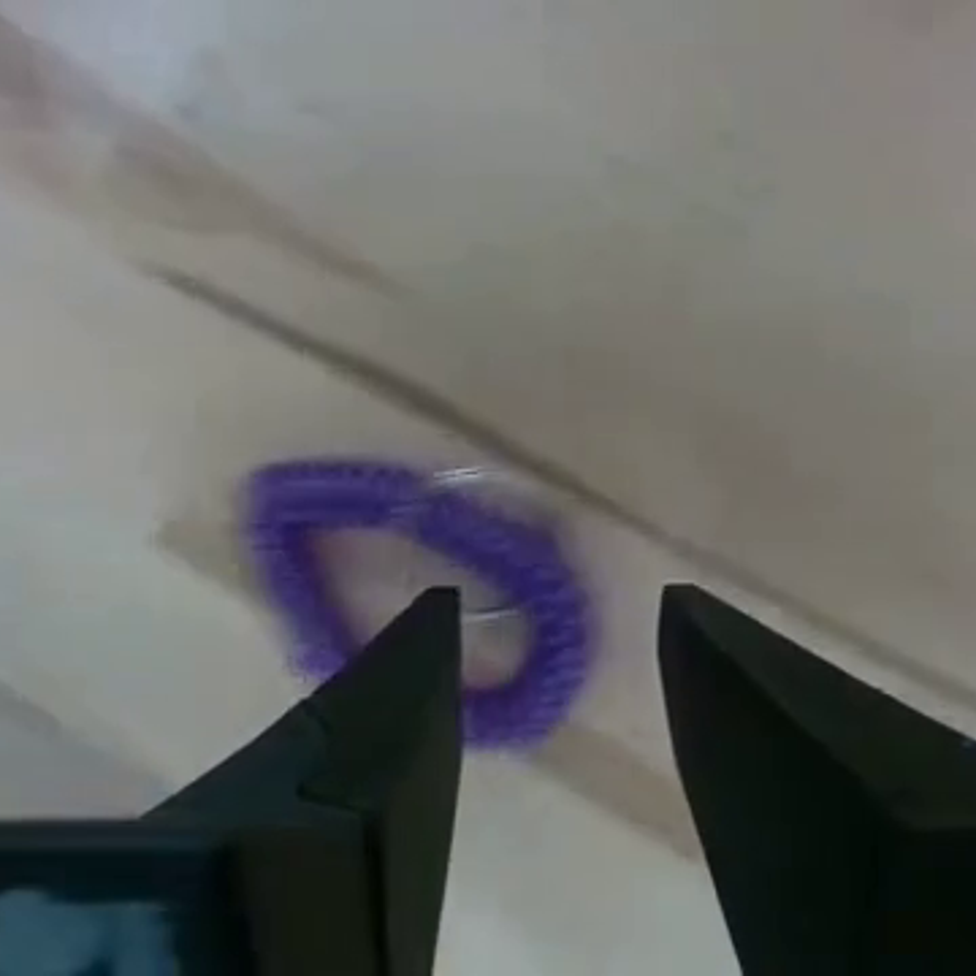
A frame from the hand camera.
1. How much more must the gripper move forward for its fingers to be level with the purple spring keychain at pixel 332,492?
About 1.0 in.
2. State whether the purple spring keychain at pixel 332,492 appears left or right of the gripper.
Left!
